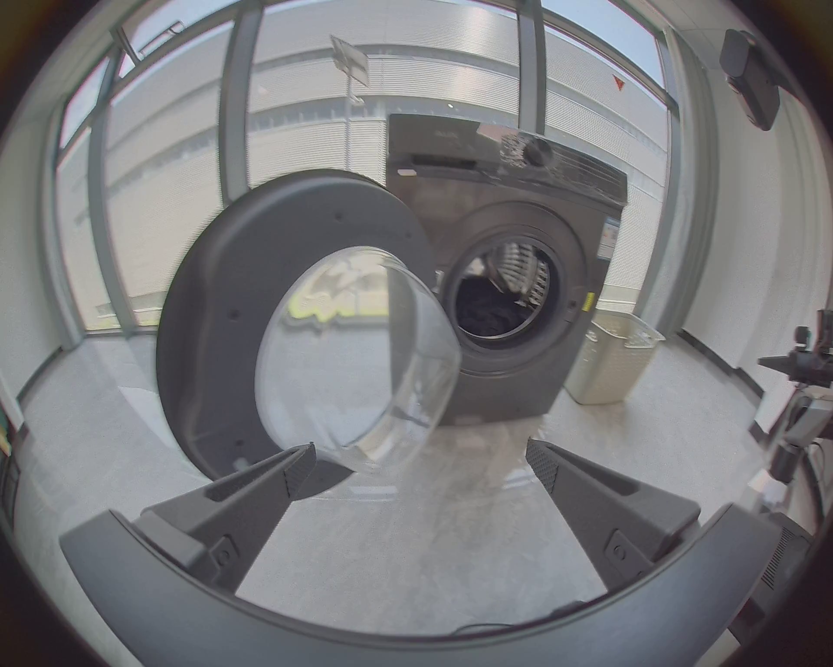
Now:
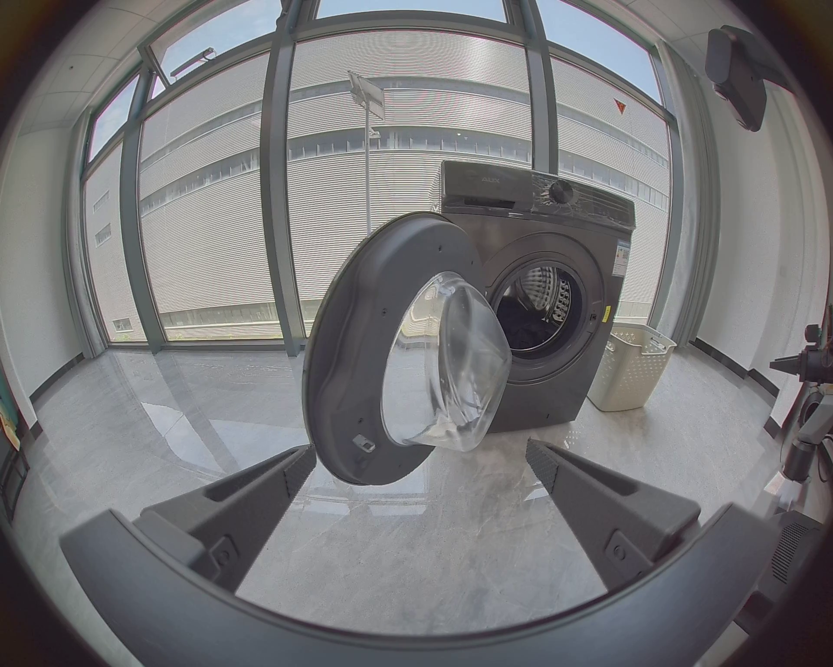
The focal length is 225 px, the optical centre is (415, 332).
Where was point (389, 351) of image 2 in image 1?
[259, 362]
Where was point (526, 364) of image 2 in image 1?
[493, 354]
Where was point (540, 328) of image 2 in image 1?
[512, 314]
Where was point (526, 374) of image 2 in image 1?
[493, 365]
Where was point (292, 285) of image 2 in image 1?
hidden
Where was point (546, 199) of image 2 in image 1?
[518, 160]
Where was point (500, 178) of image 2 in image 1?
[459, 134]
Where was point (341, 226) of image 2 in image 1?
hidden
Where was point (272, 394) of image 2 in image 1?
hidden
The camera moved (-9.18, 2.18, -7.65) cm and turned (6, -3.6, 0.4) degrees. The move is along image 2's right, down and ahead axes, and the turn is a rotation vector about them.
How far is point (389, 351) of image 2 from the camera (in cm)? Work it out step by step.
Same point in image 1: (259, 362)
Lens distortion: too large to triangulate
Depth: about 24.8 cm
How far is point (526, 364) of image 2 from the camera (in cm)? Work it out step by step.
Same point in image 1: (493, 354)
Lens distortion: too large to triangulate
Depth: about 64.9 cm
